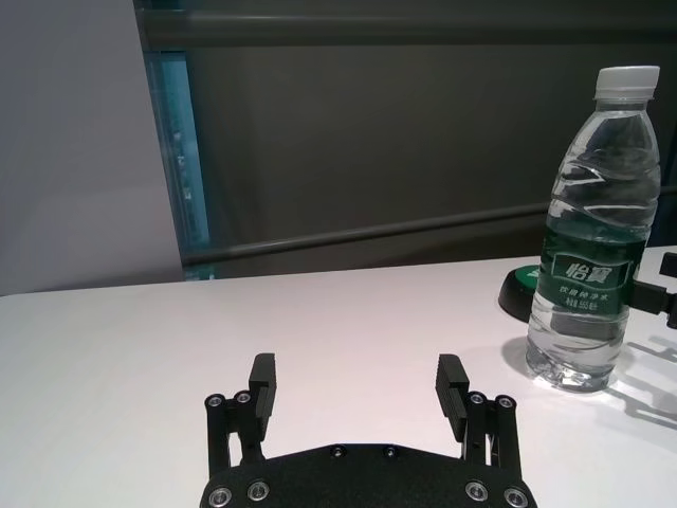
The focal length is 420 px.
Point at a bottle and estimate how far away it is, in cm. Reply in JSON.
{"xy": [592, 245], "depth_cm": 27.6}
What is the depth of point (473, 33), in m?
0.74
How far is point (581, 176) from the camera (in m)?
0.27
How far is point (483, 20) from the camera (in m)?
0.74
